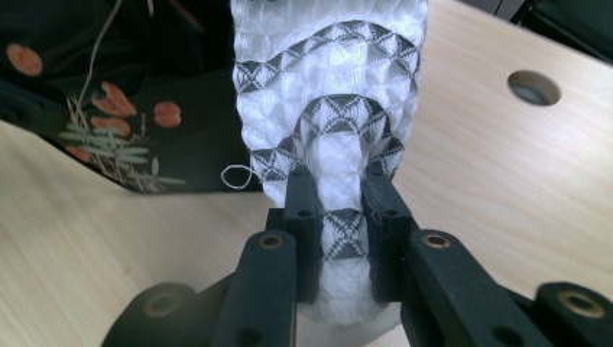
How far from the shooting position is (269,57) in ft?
0.40

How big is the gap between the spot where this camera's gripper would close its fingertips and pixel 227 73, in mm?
102

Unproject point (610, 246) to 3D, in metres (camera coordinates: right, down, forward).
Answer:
(0.220, 0.053, 0.226)

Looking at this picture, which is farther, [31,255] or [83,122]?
[31,255]

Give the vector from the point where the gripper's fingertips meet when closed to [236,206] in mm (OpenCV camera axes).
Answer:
(-62, 19, 130)

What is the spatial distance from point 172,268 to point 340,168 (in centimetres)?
17.9

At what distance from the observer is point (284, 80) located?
0.11m

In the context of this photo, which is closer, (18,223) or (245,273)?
(245,273)

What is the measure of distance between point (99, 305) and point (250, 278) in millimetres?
205

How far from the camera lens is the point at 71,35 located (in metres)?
0.16

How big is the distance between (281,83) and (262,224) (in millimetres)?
142

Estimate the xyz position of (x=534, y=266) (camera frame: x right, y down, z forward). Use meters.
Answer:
(0.160, 0.066, 0.219)

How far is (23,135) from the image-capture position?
0.909 feet

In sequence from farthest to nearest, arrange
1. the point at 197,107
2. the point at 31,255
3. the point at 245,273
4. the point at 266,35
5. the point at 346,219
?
the point at 31,255 → the point at 197,107 → the point at 266,35 → the point at 346,219 → the point at 245,273

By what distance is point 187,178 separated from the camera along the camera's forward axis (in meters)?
0.24

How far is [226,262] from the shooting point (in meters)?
0.22

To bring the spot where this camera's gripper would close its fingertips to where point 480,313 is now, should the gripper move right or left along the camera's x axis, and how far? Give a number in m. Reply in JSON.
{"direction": "right", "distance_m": 0.019}

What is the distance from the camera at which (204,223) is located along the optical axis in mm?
235

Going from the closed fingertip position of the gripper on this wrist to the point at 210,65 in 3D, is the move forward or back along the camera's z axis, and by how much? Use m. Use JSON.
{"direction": "forward", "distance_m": 0.059}

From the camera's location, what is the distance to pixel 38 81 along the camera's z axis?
170 mm

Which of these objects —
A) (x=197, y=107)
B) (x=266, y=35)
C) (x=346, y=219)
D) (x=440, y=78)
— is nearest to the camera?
(x=346, y=219)

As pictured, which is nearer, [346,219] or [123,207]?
[346,219]

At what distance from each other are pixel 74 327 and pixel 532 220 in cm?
32.8

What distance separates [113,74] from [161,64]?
0.03 metres

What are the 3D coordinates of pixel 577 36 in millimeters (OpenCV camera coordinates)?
(648, -325, 746)

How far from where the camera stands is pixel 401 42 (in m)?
0.10

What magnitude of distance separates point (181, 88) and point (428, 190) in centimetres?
19.3
